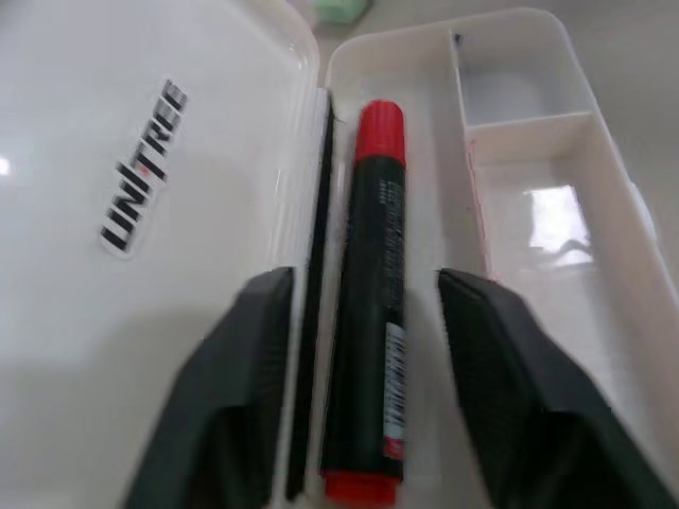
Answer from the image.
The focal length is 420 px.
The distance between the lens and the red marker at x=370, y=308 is 10.2 cm.
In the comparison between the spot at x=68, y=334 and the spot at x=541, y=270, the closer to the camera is the spot at x=68, y=334.
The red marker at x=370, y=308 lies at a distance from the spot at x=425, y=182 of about 5.2 cm.
